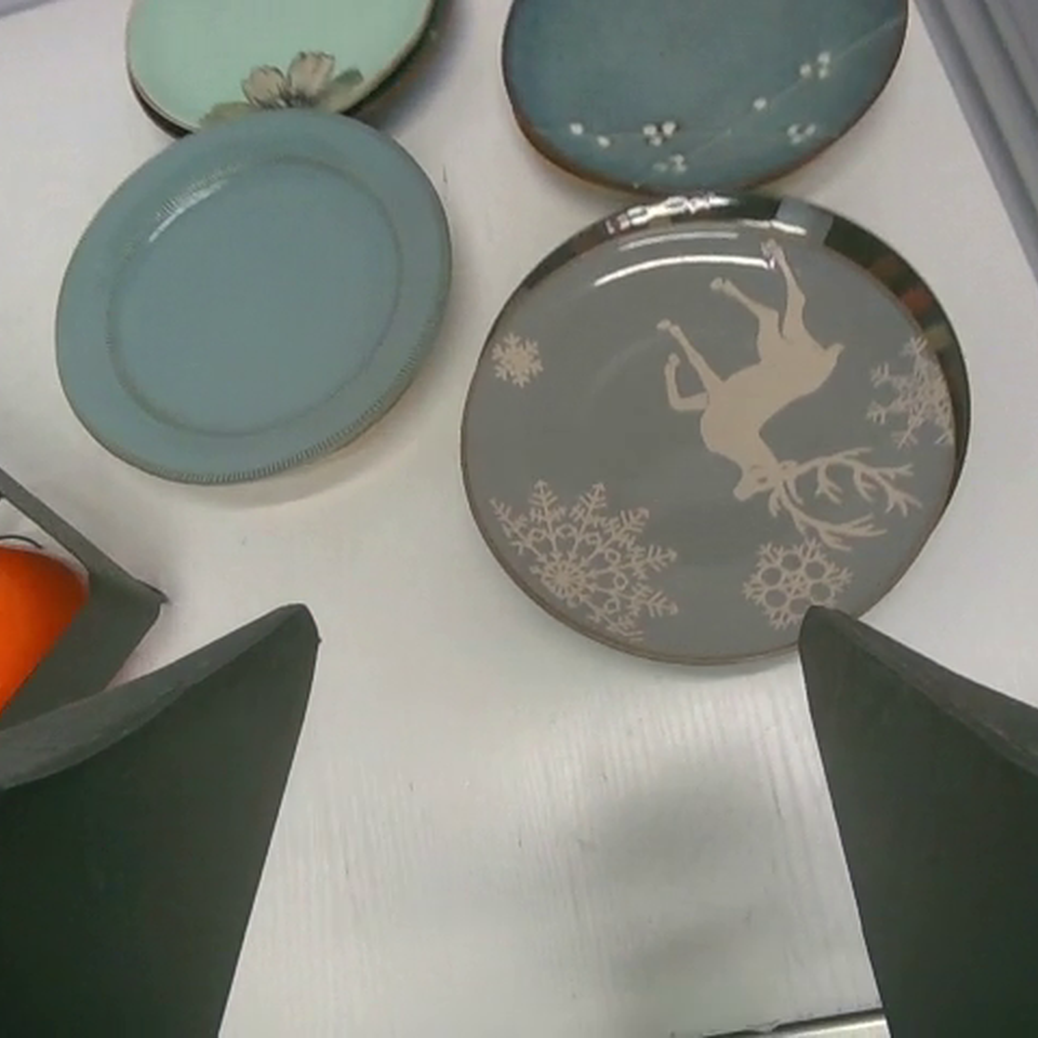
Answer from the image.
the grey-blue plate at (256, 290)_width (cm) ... 22.1
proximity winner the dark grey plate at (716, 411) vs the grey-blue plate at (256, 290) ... dark grey plate
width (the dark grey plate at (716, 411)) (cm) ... 21.8
